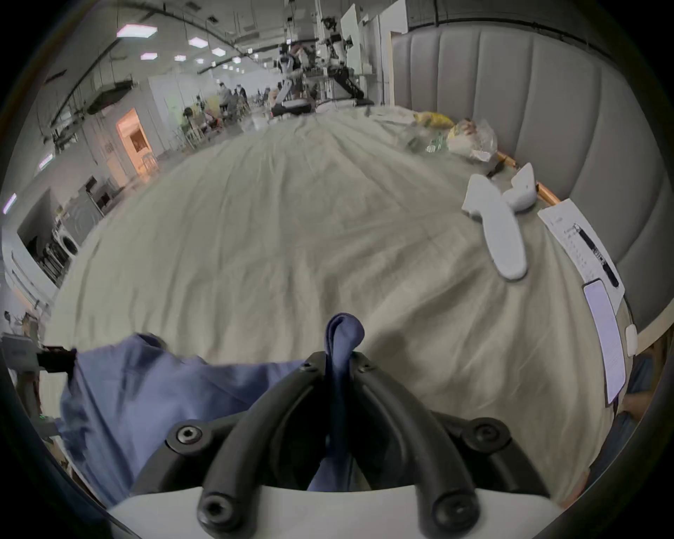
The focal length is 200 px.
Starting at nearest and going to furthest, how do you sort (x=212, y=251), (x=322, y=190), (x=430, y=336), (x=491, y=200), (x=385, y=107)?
(x=430, y=336) < (x=491, y=200) < (x=212, y=251) < (x=322, y=190) < (x=385, y=107)

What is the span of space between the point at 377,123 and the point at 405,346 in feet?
1.791

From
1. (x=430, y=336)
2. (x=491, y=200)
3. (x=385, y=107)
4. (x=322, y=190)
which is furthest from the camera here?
(x=385, y=107)

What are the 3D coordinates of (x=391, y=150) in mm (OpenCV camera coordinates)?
(97, -215, 310)

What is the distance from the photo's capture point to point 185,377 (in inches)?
4.62

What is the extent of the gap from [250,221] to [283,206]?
1.85 inches

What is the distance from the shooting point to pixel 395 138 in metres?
0.345

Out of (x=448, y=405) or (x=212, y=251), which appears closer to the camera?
(x=448, y=405)

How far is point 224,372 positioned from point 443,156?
0.431 m

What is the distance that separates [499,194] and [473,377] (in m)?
0.179

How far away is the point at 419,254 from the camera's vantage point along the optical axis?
6.82 inches

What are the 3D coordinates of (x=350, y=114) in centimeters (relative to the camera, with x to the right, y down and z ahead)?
(4.6, -54.4, 55.9)

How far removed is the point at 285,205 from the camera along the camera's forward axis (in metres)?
0.241

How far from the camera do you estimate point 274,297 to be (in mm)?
164

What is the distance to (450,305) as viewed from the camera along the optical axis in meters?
0.141

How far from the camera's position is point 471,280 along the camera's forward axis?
15.1cm

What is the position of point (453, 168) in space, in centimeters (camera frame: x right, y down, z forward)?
(19.0, -16.7, 26.4)

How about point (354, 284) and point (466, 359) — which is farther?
point (354, 284)

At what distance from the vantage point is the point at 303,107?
2.693m

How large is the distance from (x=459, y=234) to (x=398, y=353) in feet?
0.460

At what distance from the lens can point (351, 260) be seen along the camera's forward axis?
6.99 inches

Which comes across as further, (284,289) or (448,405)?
(284,289)

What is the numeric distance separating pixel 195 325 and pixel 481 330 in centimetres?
24.7
